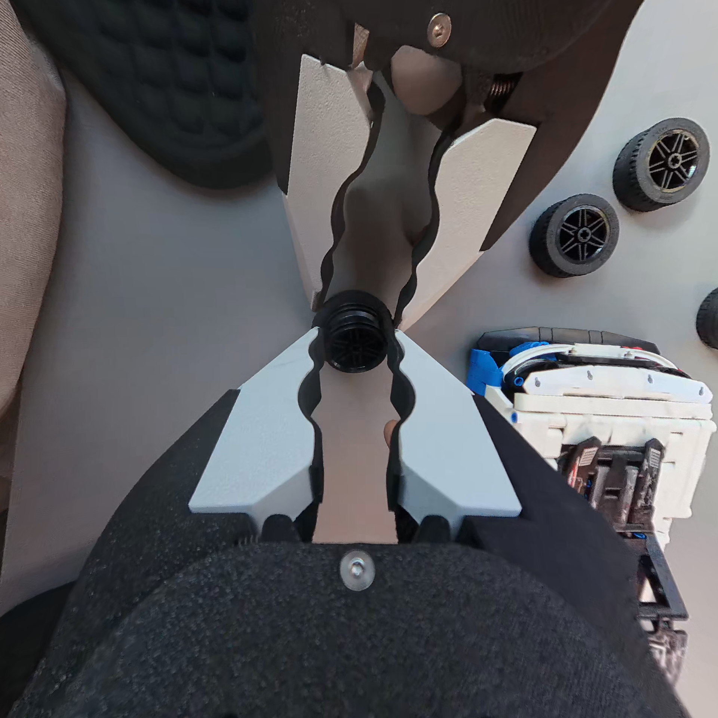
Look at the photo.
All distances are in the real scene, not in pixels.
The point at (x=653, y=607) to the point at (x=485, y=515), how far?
Roughly 17.1 centimetres
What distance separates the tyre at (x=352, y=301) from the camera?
Roughly 15.1 centimetres
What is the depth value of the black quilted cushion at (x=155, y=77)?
Roughly 13.5 centimetres
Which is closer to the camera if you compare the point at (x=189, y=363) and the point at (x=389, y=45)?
The point at (x=389, y=45)
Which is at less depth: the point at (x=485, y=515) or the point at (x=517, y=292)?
The point at (x=485, y=515)
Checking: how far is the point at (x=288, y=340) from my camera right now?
Roughly 17.8 centimetres
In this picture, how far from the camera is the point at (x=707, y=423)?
Roughly 15.2 centimetres
